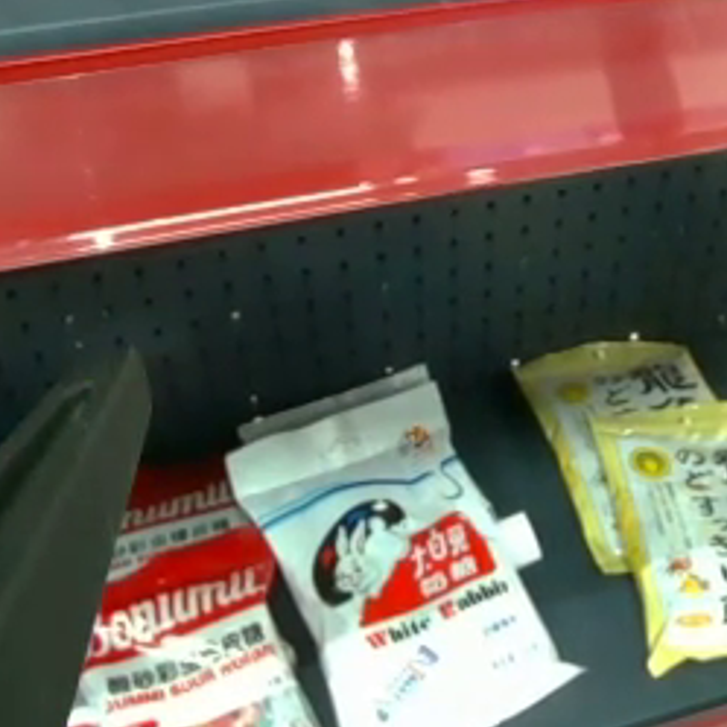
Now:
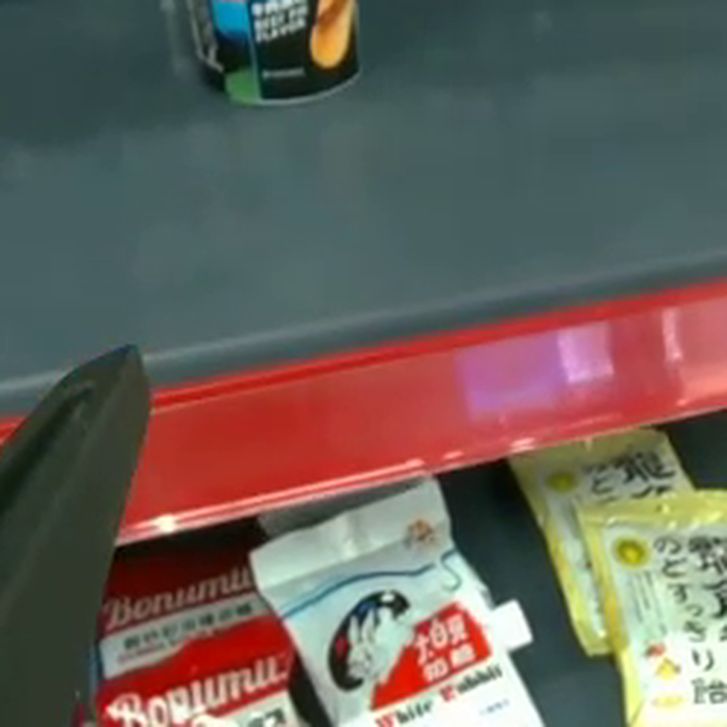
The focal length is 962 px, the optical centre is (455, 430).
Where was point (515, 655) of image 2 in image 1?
[522, 571]
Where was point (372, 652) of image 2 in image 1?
[362, 564]
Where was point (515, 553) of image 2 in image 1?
[522, 463]
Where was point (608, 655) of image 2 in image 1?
[626, 574]
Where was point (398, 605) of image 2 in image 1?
[392, 515]
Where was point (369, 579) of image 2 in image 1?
[359, 487]
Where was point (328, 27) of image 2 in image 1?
out of view
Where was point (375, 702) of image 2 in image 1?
[365, 618]
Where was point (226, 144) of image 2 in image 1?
out of view
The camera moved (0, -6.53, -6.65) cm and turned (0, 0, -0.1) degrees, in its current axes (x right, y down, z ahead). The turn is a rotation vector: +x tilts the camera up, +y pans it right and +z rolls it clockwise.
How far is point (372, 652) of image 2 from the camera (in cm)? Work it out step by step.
Match in image 1: (362, 564)
Lens distortion: small
With the camera's turn undone = (362, 564) rotated by (0, 0, 0.1) degrees = (362, 564)
Parallax in y = 564 - 652 = -88 px
Pixels from centre = 564 - 430 = 134 px
Depth = (focal length * move down - pixels from centre * move ahead) / parallax = (962 * (-6.53) - 134 * (-6.65)) / (-88) = (-6281.86 - (-891.1)) / (-88) = -5390.76 / (-88) = 61.3 cm
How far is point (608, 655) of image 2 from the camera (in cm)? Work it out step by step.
Match in image 1: (626, 574)
Lens distortion: small
With the camera's turn undone = (626, 574) rotated by (0, 0, 0.1) degrees = (626, 574)
Parallax in y = 574 - 655 = -81 px
Pixels from centre = 574 - 430 = 144 px
Depth = (focal length * move down - pixels from centre * move ahead) / parallax = (962 * (-6.53) - 144 * (-6.65)) / (-81) = (-6281.86 - (-957.6)) / (-81) = -5324.26 / (-81) = 65.7 cm
